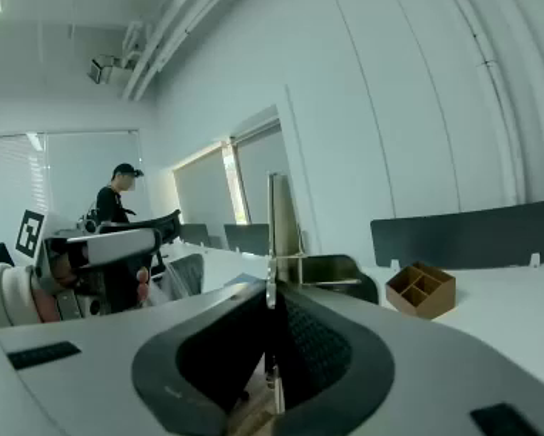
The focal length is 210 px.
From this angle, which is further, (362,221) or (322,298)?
(362,221)

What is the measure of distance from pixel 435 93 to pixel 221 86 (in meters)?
1.52

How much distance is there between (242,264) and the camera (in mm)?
1496

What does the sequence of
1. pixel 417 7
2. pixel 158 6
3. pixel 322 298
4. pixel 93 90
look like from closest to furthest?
pixel 322 298, pixel 417 7, pixel 158 6, pixel 93 90

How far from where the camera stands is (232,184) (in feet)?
6.34

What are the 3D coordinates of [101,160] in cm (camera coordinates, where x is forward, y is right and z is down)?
(211.4, -208.0, -62.0)

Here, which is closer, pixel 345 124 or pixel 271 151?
pixel 345 124

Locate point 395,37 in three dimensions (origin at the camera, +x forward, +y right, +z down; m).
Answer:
(0.696, 0.595, -0.807)

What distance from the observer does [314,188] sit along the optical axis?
1.24m

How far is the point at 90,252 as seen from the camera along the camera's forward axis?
0.589 feet

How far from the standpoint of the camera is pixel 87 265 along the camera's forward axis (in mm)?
183

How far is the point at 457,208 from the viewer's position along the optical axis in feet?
2.56

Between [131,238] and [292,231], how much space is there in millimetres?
169

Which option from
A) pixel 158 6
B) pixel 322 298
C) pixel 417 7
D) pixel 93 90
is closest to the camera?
pixel 322 298

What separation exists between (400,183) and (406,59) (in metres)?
0.58

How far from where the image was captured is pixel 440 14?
0.53m

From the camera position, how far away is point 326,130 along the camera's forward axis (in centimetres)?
108.3

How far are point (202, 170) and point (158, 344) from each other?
2.30 metres

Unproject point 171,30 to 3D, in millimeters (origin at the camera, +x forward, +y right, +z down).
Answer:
(1553, -1059, -1899)

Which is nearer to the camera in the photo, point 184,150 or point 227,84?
point 227,84

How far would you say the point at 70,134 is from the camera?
72.01 inches

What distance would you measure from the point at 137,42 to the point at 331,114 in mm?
2216

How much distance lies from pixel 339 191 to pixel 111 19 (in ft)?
10.31
